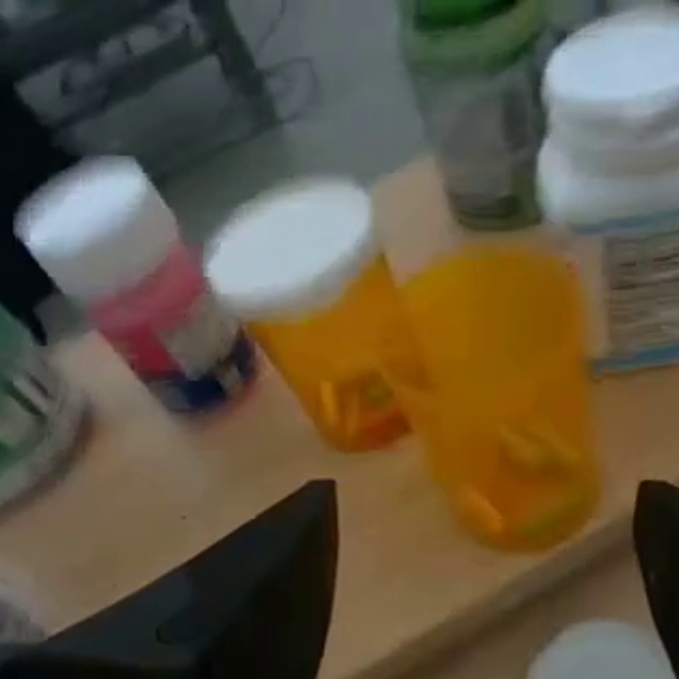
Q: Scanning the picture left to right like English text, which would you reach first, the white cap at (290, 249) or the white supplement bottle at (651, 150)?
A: The white cap.
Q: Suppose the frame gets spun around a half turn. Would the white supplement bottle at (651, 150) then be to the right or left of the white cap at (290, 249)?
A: Left.
